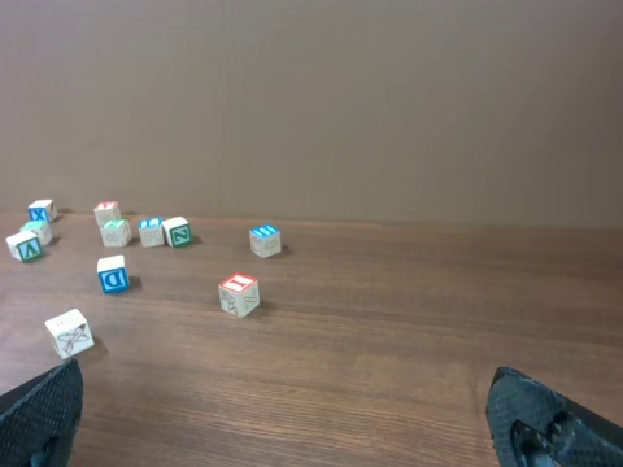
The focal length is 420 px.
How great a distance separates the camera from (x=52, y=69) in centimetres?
59.3

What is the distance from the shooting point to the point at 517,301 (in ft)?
1.425

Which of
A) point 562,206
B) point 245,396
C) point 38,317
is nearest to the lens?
point 245,396

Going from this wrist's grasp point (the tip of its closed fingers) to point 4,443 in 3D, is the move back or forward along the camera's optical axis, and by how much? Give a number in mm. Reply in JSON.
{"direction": "back", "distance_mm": 28}

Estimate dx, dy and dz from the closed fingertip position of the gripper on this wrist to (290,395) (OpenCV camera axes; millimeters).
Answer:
(-11, 91, 233)

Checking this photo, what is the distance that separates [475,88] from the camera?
0.527m

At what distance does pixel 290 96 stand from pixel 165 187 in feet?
0.814

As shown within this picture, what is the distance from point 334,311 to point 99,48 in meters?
0.488

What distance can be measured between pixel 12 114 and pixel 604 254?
0.857 metres

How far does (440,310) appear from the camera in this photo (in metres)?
0.423

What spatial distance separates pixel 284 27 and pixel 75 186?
431 millimetres

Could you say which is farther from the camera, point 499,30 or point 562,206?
point 562,206

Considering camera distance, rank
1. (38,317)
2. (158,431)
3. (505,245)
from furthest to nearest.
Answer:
(505,245) > (38,317) > (158,431)

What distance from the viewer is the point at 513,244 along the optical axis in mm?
546

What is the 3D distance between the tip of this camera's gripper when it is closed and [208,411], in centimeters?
25.2

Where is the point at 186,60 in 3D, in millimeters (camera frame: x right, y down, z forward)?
(-170, -236, 560)

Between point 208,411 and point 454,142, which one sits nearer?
point 208,411

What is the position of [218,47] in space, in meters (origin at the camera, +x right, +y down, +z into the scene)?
(-0.123, -0.246, 0.547)

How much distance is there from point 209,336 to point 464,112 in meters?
0.410

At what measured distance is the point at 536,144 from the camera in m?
0.547

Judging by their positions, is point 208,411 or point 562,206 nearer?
point 208,411

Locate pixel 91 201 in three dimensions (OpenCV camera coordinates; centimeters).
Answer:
(-37.2, -5.4, 68.8)

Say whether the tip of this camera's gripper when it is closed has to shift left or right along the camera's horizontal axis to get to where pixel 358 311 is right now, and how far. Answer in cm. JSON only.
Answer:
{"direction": "right", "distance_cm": 5.3}

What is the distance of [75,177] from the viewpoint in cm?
67.1

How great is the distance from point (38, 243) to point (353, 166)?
44.8 cm

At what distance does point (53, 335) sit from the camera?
35.6cm

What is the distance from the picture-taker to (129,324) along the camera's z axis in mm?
411
